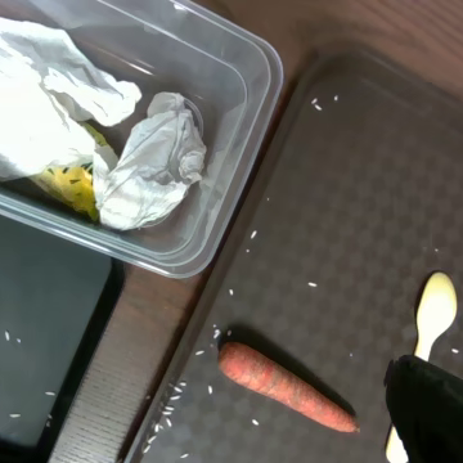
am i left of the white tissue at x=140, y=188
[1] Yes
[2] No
2
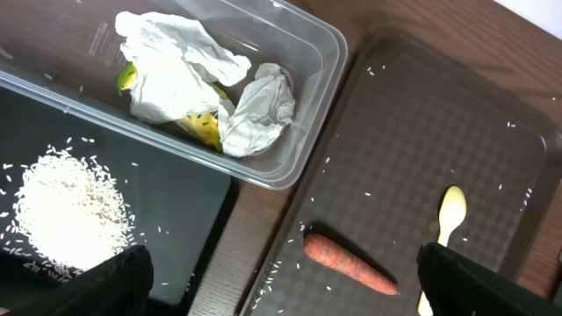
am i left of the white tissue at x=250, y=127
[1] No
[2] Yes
1
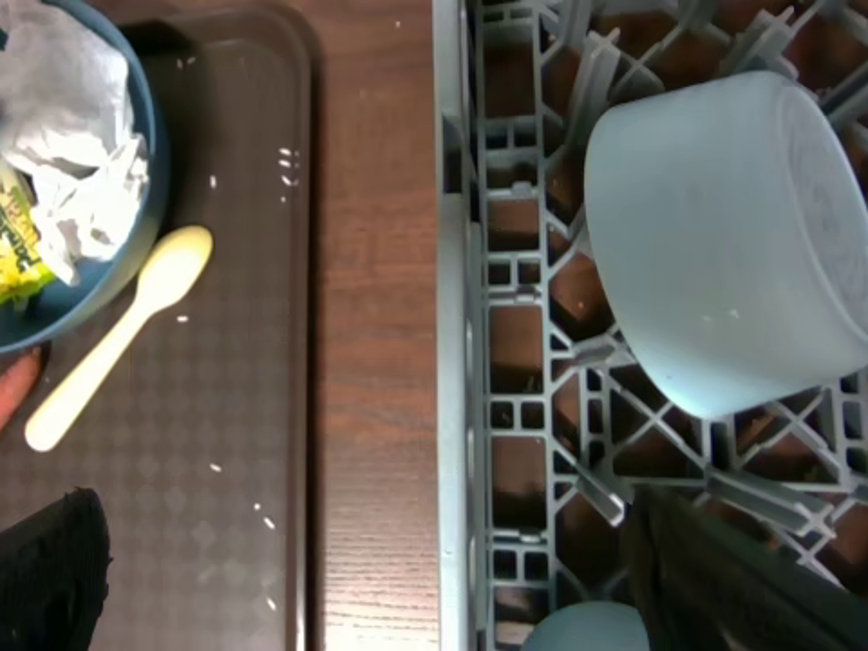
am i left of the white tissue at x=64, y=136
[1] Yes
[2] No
2
